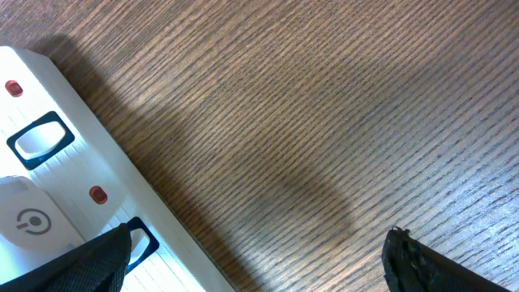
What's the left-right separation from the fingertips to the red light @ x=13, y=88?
left by 95 mm

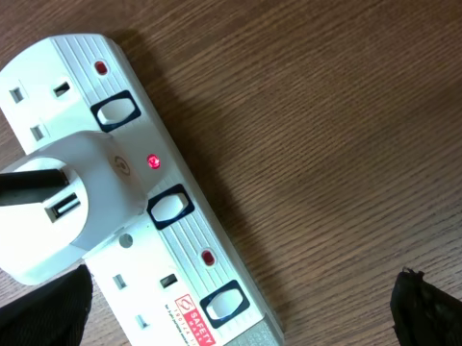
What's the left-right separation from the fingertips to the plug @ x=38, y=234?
left by 80 mm

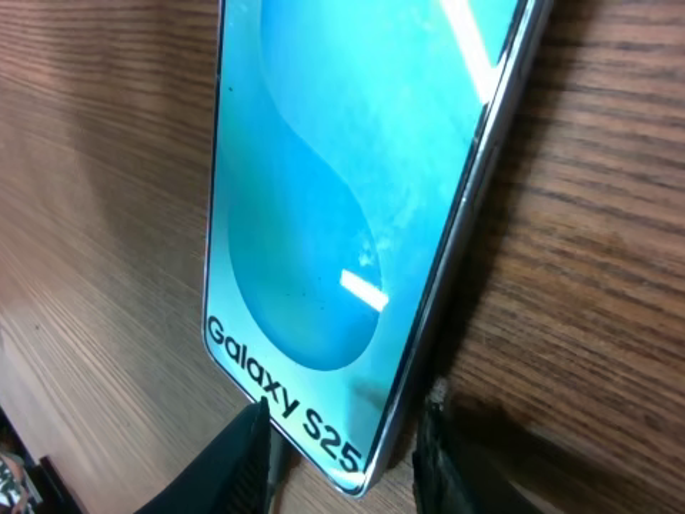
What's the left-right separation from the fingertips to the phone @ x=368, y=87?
right by 4 mm

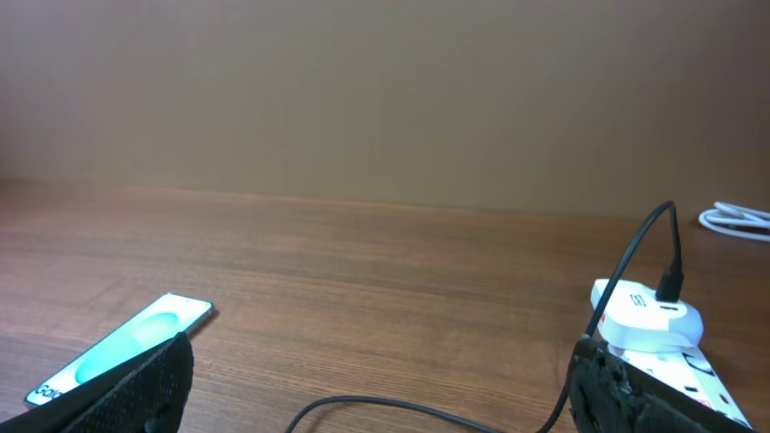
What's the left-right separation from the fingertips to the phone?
left by 204 mm

